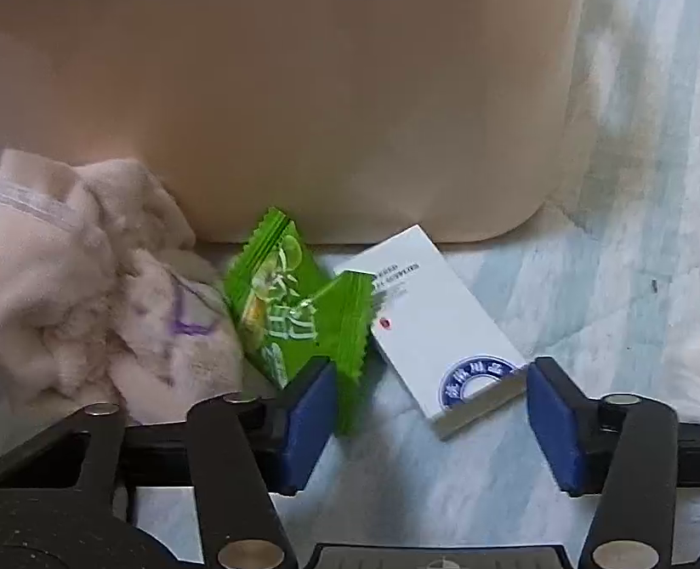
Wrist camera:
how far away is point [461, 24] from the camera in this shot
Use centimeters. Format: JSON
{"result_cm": 13.0}

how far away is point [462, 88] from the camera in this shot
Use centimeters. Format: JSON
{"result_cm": 14.5}

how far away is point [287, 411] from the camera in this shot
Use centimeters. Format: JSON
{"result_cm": 10.7}

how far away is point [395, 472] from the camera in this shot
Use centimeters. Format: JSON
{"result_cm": 16.5}

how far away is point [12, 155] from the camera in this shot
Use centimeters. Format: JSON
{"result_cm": 14.7}

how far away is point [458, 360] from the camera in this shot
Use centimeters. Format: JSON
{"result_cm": 16.6}

